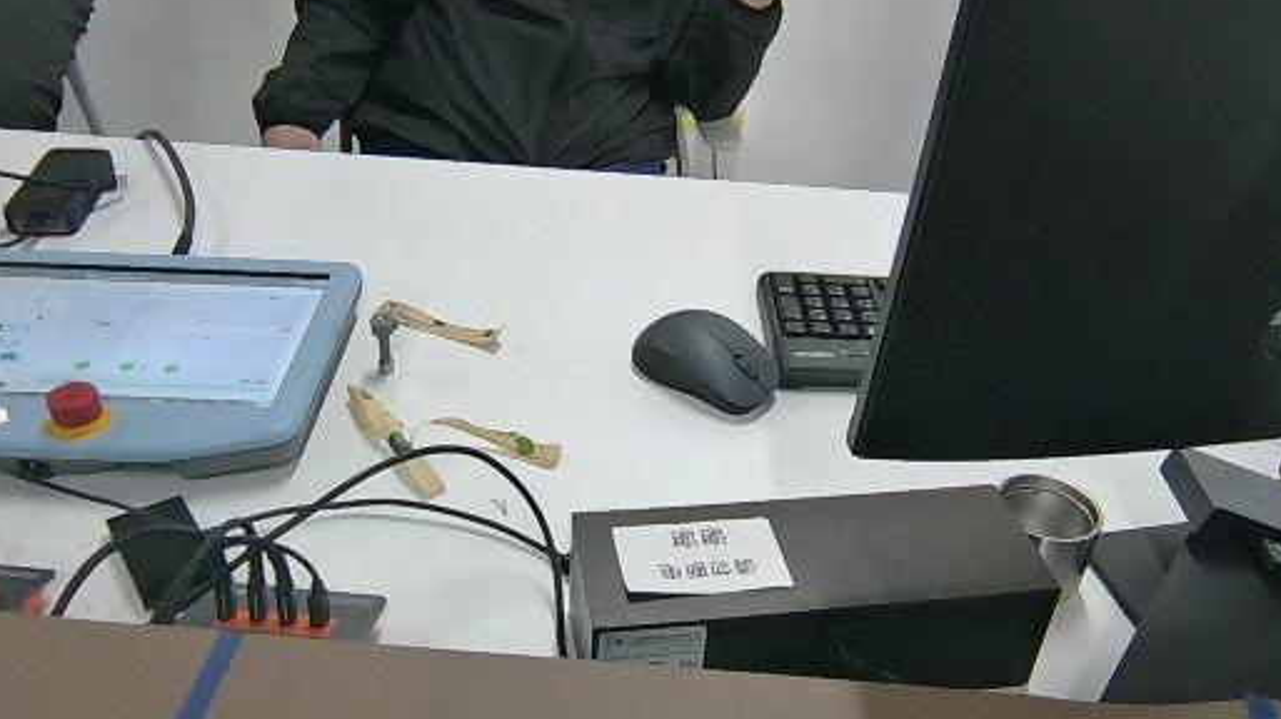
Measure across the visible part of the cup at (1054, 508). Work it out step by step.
Physical span ≈ 5.6 cm
Opposite edges: (1034, 474), (1087, 562)
Span in pixels = √((1087 − 1034)² + (562 − 474)²) = 103 px
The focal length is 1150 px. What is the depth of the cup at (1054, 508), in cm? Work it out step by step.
Distance from the camera = focal length × physical span / span in pixels = 1150 × 5.6 / 103 = 62.5 cm
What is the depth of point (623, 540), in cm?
56.2
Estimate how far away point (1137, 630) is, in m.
0.624
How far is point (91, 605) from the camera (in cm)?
60.0
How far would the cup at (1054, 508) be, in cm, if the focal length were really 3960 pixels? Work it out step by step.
Distance from the camera = focal length × physical span / span in pixels = 3960 × 5.6 / 103 = 215.3 cm
